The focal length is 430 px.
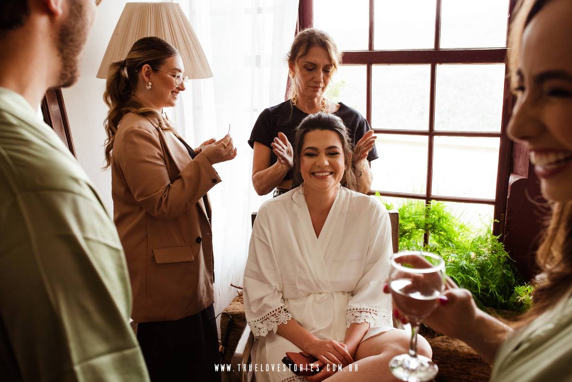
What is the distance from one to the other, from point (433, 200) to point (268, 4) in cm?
154

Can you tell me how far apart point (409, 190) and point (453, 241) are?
16.7 inches

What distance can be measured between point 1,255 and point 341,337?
1.32 m

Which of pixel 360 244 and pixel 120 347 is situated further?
pixel 360 244

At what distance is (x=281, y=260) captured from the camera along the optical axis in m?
1.86

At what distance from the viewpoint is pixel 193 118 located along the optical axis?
279 centimetres

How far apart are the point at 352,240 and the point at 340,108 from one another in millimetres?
743

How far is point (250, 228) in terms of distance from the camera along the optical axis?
279 centimetres

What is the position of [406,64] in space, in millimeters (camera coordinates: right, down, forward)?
(723, -764, 2610)

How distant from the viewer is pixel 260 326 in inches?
67.5

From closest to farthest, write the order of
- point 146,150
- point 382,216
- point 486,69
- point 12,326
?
point 12,326
point 146,150
point 382,216
point 486,69

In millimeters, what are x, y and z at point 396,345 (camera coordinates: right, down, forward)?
(392, 549, 1539)

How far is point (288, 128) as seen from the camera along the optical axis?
87.3 inches

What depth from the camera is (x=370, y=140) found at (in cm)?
204

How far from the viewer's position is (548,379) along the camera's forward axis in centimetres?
57

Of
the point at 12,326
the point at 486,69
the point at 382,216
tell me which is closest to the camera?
the point at 12,326

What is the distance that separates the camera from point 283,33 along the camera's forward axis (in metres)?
2.52

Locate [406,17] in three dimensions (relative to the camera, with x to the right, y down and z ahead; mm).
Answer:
(708, -1024, 2555)

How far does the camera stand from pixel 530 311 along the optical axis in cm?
84

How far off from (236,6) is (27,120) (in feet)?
6.83

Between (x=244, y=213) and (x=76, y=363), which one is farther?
(x=244, y=213)

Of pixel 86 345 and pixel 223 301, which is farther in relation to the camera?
pixel 223 301

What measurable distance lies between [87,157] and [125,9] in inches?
29.6
